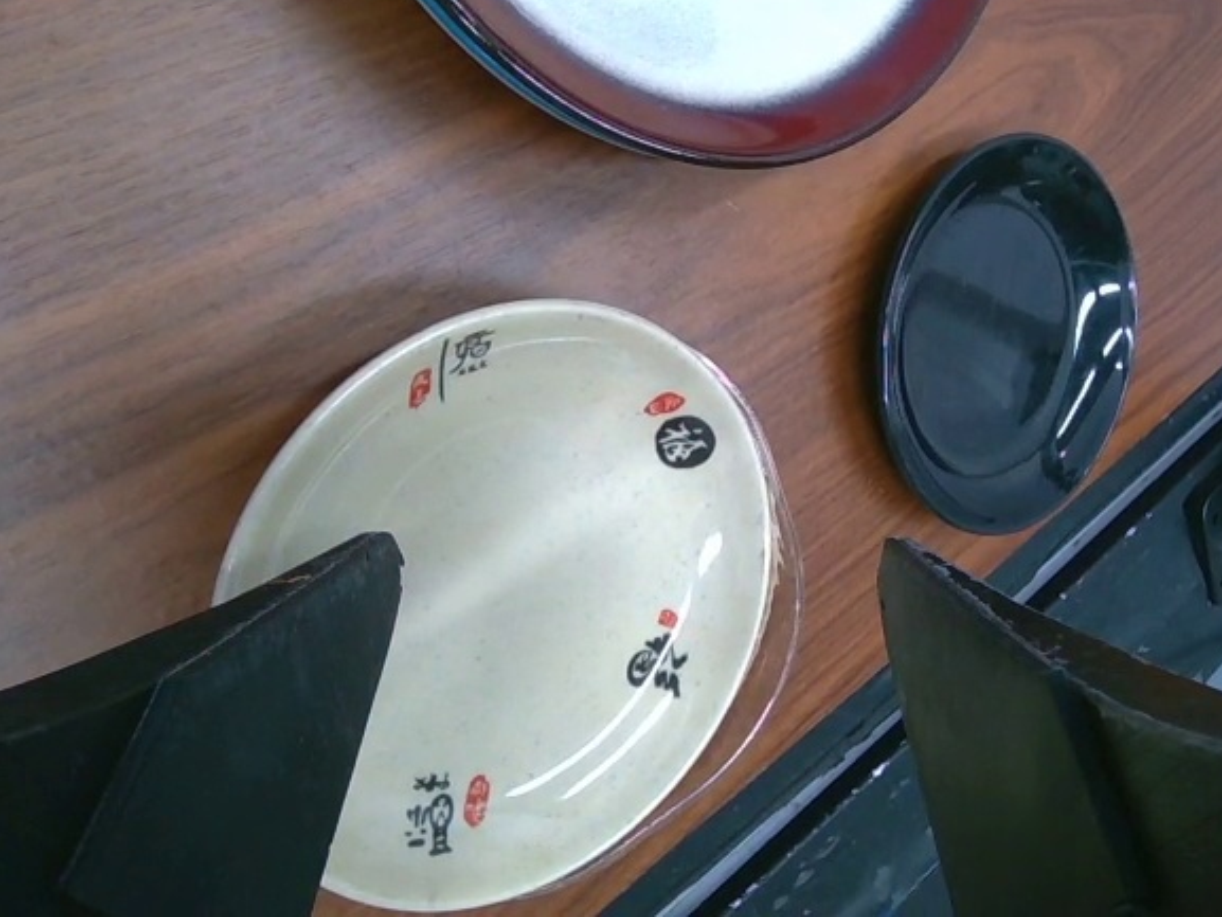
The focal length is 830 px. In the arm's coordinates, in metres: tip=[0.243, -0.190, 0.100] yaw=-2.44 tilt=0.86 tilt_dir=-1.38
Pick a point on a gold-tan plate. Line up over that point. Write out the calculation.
Gold-tan plate: at (522, 579)
Spot straight below the gripper: (506, 482)
Gap right in the picture ~ 0.004 m
Gap up in the picture ~ -0.027 m
Picture right, in the arm's axes = (cos(yaw), sin(yaw)) = (cos(-2.44), sin(-2.44)) = (-0.764, -0.645)
Picture up, in the arm's axes = (-sin(yaw), cos(yaw)) = (0.645, -0.764)
Move = gap right * picture right + gap up * picture up = 0.004 * (-0.764, -0.645) + (-0.027) * (0.645, -0.764) = (-0.020, 0.018) m
New position = tip + move = (0.243, -0.190) + (-0.020, 0.018) = (0.223, -0.172) m
Length of the move = sqrt((-0.020)**2 + 0.018**2) = 0.027 m
Lined up before moving (within 0.02 m)? 0.027 >= 0.02, so no
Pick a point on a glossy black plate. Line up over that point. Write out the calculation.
Glossy black plate: at (1009, 325)
Spot straight below the gripper: (506, 482)
Gap right in the picture ~ 0.213 m
Gap up in the picture ~ 0.040 m
Picture right, in the arm's axes = (cos(yaw), sin(yaw)) = (cos(-2.44), sin(-2.44)) = (-0.764, -0.645)
Picture up, in the arm's axes = (-sin(yaw), cos(yaw)) = (0.645, -0.764)
Move = gap right * picture right + gap up * picture up = 0.213 * (-0.764, -0.645) + 0.040 * (0.645, -0.764) = (-0.137, -0.168) m
New position = tip + move = (0.243, -0.190) + (-0.137, -0.168) = (0.106, -0.358) m
Length of the move = sqrt((-0.137)**2 + (-0.168)**2) = 0.217 m
Lined up before moving (within 0.02 m)? 0.217 >= 0.02, so no
